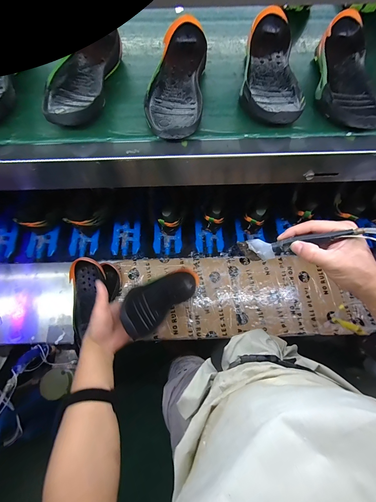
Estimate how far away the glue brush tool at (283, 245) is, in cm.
33.5
